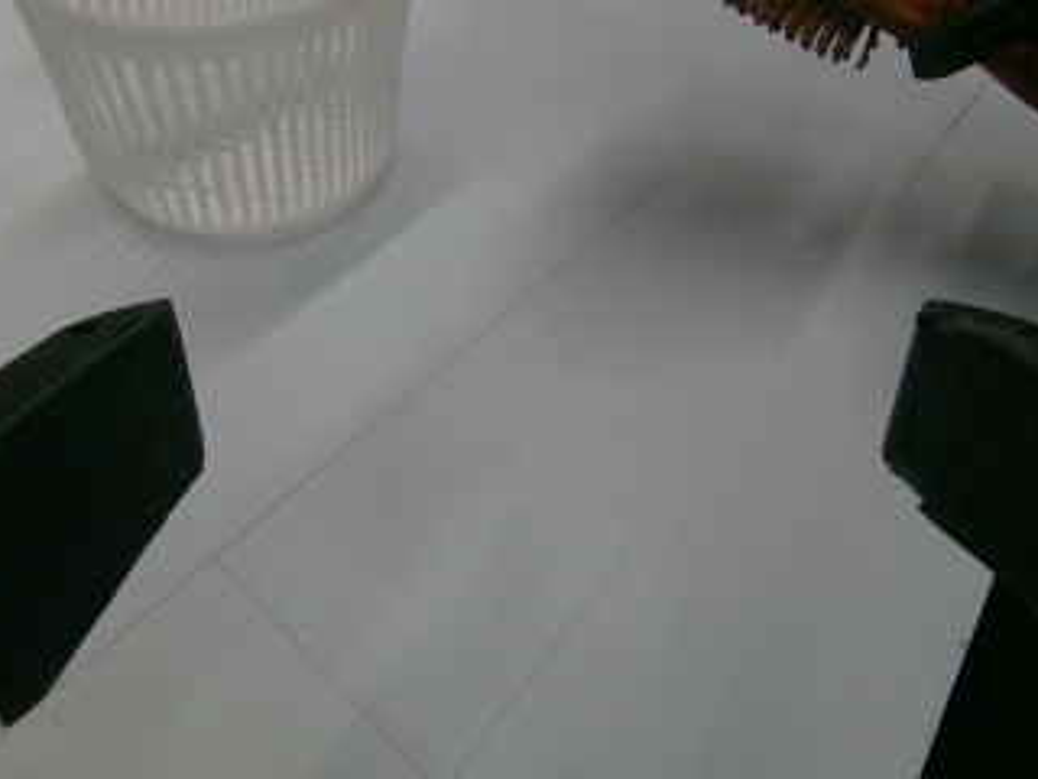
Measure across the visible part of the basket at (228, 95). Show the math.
True size ≈ 11.5 cm
Edge pixels: (69, 118), (394, 118)
Size in the image = 394 - 69 = 325 px
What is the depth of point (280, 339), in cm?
25.4
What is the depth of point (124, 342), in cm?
7.4
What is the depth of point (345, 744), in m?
0.189
